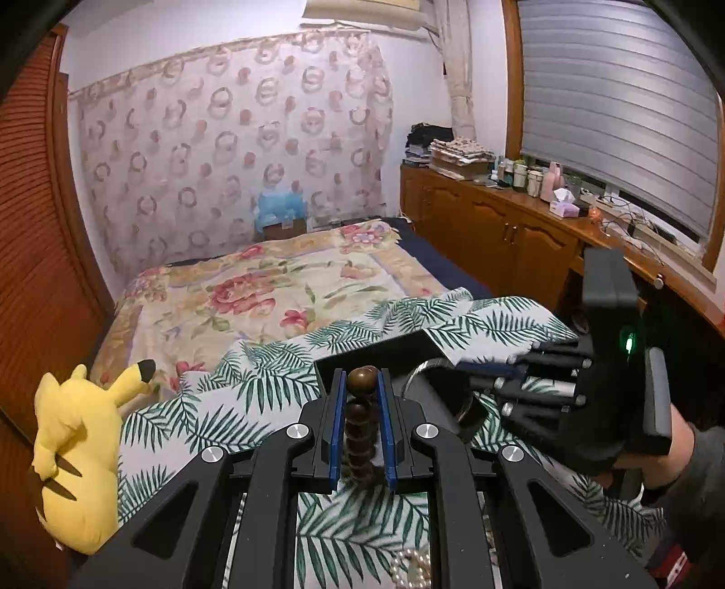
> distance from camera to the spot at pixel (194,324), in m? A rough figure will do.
0.85 m.
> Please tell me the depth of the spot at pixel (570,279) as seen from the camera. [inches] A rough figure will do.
41 in.
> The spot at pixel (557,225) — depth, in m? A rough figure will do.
1.01 m.
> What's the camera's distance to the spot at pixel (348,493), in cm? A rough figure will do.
22 cm.
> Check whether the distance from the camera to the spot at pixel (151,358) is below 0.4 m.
No.
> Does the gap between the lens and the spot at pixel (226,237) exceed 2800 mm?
No.
